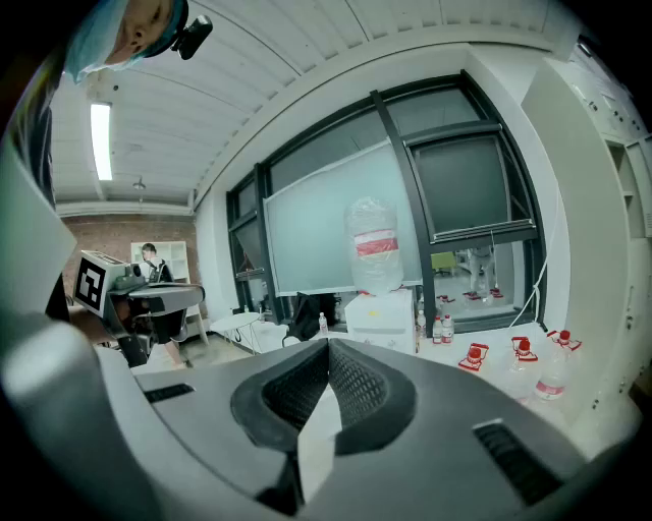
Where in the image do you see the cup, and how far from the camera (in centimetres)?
The camera can't see the cup from here.
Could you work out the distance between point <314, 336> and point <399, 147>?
roughly 190 cm
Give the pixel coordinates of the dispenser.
<382, 313>
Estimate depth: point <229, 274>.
Estimated at 242 cm.
